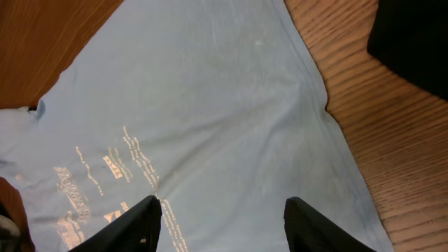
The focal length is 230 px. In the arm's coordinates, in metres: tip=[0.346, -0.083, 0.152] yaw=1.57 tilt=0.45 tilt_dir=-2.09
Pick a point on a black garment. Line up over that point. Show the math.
Black garment: pixel (408, 39)
Going straight down, the gripper lands at: (281, 129)
Error right in the picture ~ 0.094 m
Error up in the picture ~ 0.084 m
Picture right, in the arm's axes = (cos(yaw), sin(yaw)) = (cos(1.57), sin(1.57)) = (0.001, 1.000)
Picture up, in the arm's axes = (-sin(yaw), cos(yaw)) = (-1.000, 0.001)
Move = error right * picture right + error up * picture up = 0.094 * (0.001, 1.000) + 0.084 * (-1.000, 0.001) = (-0.084, 0.094) m
New position = tip + move = (0.346, -0.083) + (-0.084, 0.094) = (0.262, 0.011) m
Length of the move = sqrt((-0.084)**2 + 0.094**2) = 0.126 m
Lined up before moving (within 0.02 m)? 0.126 >= 0.02, so no
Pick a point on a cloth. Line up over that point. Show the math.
Cloth: pixel (180, 116)
Going straight down, the gripper lands at: (281, 129)
Error right in the picture ~ -0.126 m
Error up in the picture ~ 0.004 m
Picture right, in the arm's axes = (cos(yaw), sin(yaw)) = (cos(1.57), sin(1.57)) = (0.001, 1.000)
Picture up, in the arm's axes = (-sin(yaw), cos(yaw)) = (-1.000, 0.001)
Move = error right * picture right + error up * picture up = -0.126 * (0.001, 1.000) + 0.004 * (-1.000, 0.001) = (-0.004, -0.126) m
New position = tip + move = (0.346, -0.083) + (-0.004, -0.126) = (0.342, -0.209) m
Length of the move = sqrt((-0.004)**2 + (-0.126)**2) = 0.126 m
Lined up before moving (within 0.02 m)? 0.126 >= 0.02, so no
